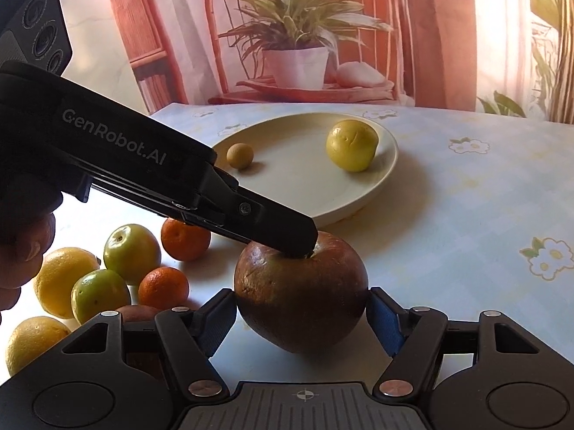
(1) From the camera's angle, does the green apple at [100, 291] head right if it's pushed at the red apple at [303, 304]?
A: yes
B: no
Solution: A
(2) Turning the photo upside down by flipping it top to bottom, on which side would the green apple at [100, 291] appear, right or left?
A: right
B: left
Solution: B
(3) If this were one lens of a stereo pair, which would show the smaller disparity between left and right images: the red apple at [303, 304] or the green apple at [100, 291]?
A: the green apple
B: the red apple
Solution: A
(4) If the yellow lemon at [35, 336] were pushed straight toward the red apple at [303, 304], which way would it move from the camera's view, right or left?
A: left
B: right
Solution: B
(5) Which statement about distance from the camera is true: the green apple at [100, 291] is nearer or the red apple at [303, 304] is nearer?
A: the green apple is nearer
B: the red apple is nearer
Solution: B
(6) Splitting the image down the middle, would the right piece hold less or more of the yellow lemon than the left piece?
A: more
B: less
Solution: B
